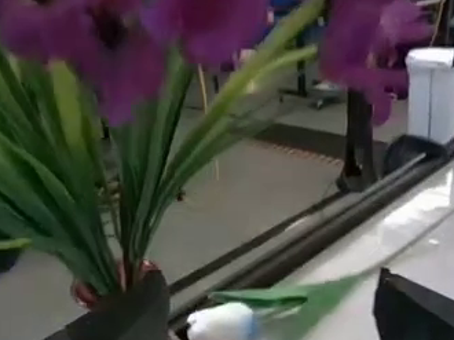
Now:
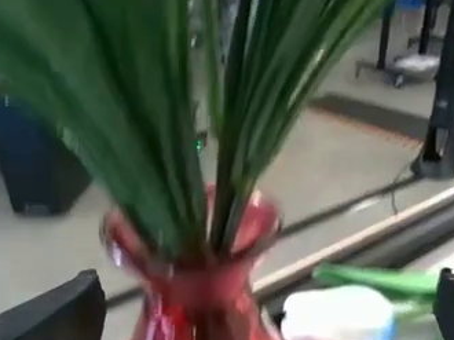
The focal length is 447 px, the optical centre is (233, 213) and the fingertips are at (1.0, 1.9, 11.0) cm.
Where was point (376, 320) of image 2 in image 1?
[241, 321]
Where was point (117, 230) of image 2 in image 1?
[79, 292]
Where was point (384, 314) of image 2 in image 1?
[246, 317]
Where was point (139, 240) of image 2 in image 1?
[91, 295]
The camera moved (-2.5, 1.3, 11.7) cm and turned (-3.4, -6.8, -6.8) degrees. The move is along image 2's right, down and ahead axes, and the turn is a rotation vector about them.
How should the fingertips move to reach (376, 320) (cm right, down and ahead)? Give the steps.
Match in image 1: (241, 321)
Lens distortion: small
Without the rotation = (241, 321) rotated by (3.4, 6.8, 6.8) degrees = (283, 297)
Disparity in x = 283 - 376 = -93 px
Pixels from centre = 283 - 233 = 50 px
Depth = (focal length * move right - pixels from centre * move ahead) / disparity = (447 * (-2.5) - 50 * 11.7) / (-93) = (-1117.5 - 585) / (-93) = -1702.5 / (-93) = 18.3 cm
Right of the camera = (x - centre x) * depth / focal length = (376 - 233) * 18.3 / 447 = 5.9 cm
Down from the camera = (y - centre y) * depth / focal length = (320 - 213) * 18.3 / 447 = 4.4 cm
Offset = (right, down, depth) - fingertips = (5.9, 4.4, 18.3) - (1.0, 1.9, 11.0) = (4.9, 2.5, 7.3) cm
Between the fingers? no
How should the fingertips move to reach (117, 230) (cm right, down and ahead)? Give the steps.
Match in image 1: (79, 292)
Lens distortion: small, but the parallax is too slight for a reliable depth
Depth: about 9.9 cm
Right of the camera = (x - centre x) * depth / focal length = (117 - 233) * 9.9 / 447 = -2.6 cm
Down from the camera = (y - centre y) * depth / focal length = (230 - 213) * 9.9 / 447 = 0.4 cm
Offset = (right, down, depth) - fingertips = (-2.6, 0.4, 9.9) - (1.0, 1.9, 11.0) = (-3.6, -1.5, -1.1) cm
Between the fingers? maybe
